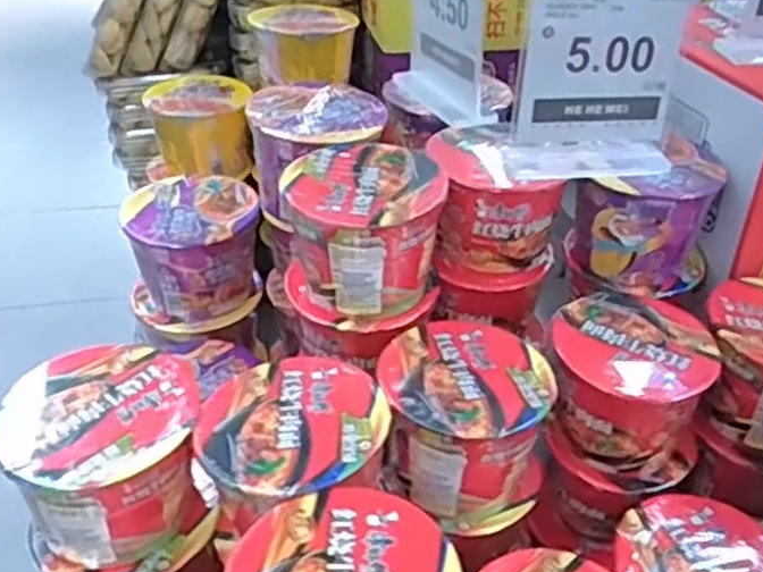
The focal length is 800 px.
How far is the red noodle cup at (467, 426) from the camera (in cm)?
63.4
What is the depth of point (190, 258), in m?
0.76
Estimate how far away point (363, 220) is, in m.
0.62
